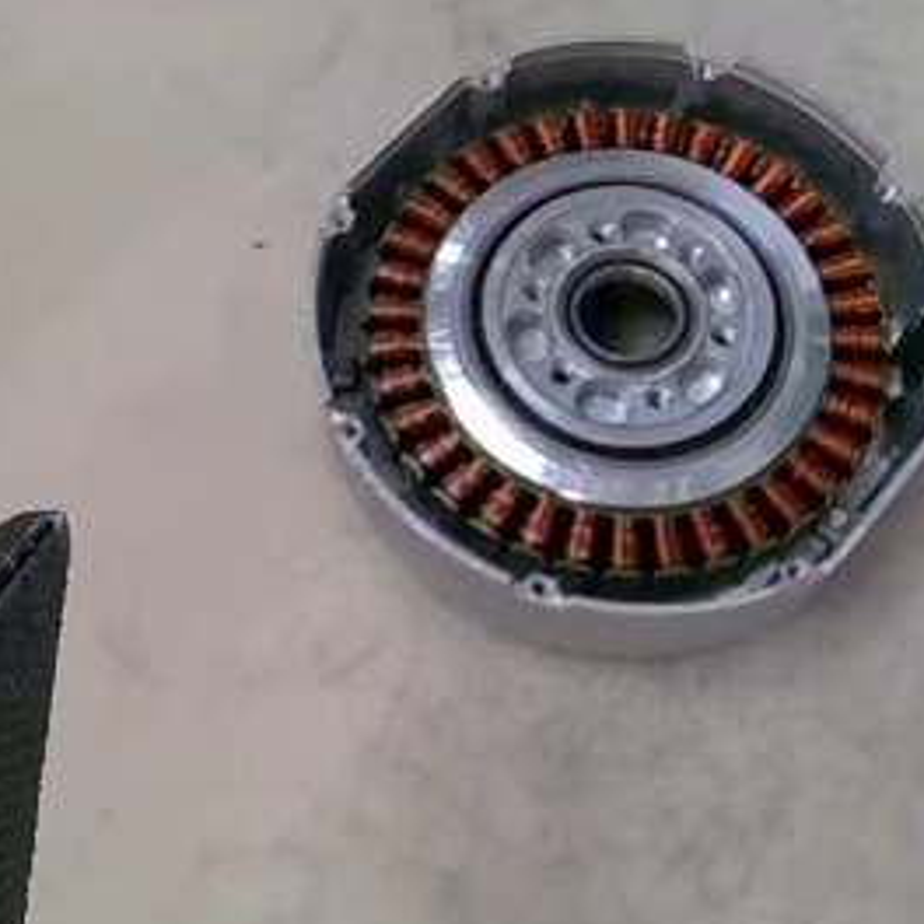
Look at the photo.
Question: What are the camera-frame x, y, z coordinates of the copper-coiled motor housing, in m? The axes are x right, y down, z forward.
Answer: (0.040, -0.010, 0.204)

